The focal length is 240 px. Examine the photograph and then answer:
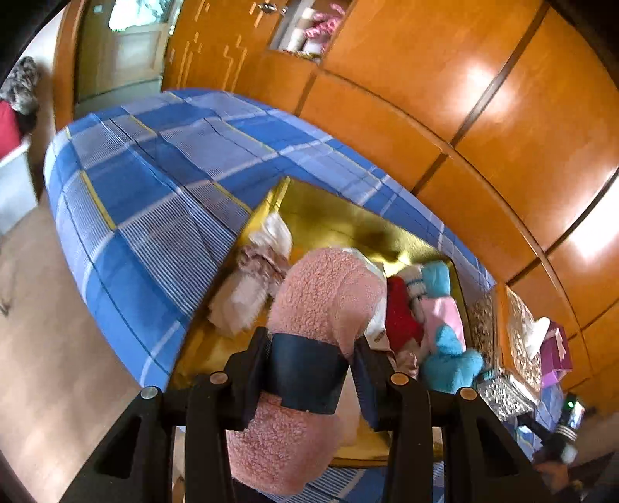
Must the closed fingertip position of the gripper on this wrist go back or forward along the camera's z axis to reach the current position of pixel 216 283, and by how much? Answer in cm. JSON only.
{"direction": "forward", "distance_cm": 4.0}

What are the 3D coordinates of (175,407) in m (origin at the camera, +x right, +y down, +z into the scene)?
(-0.046, 0.048, 0.063)

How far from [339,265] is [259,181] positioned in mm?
263

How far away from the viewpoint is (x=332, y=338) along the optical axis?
4.01 inches

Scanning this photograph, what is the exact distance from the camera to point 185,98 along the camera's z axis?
0.433 metres

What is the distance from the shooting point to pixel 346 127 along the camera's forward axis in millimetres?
518

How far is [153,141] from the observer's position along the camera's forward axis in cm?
29.4

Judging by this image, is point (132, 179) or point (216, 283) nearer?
point (216, 283)

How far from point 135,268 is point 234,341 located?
0.121 m

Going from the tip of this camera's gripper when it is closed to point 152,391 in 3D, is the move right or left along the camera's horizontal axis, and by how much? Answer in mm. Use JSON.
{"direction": "left", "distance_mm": 55}

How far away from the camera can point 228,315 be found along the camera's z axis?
176mm

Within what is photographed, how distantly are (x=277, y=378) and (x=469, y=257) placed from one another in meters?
0.555

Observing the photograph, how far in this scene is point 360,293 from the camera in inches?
4.44

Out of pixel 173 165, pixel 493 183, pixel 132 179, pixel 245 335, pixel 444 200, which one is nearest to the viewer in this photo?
pixel 245 335

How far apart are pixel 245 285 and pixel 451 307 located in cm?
19.1

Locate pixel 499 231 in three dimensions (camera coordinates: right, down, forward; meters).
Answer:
(0.476, -0.096, 0.442)

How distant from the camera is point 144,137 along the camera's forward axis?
0.957ft

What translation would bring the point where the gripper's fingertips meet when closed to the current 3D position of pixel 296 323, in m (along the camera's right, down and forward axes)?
(-0.005, -0.011, -0.025)

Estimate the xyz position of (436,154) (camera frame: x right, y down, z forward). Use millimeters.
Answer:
(299, -266, 443)

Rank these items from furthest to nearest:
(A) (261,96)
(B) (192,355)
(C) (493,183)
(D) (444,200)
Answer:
1. (A) (261,96)
2. (D) (444,200)
3. (C) (493,183)
4. (B) (192,355)

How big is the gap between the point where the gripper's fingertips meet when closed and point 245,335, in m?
0.085

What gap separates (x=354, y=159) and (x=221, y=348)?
482mm

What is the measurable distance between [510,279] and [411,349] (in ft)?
1.730

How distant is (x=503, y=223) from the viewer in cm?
42.6

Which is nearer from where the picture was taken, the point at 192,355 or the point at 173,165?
the point at 192,355

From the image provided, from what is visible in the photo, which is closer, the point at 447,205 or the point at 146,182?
the point at 146,182

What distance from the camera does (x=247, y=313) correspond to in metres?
0.184
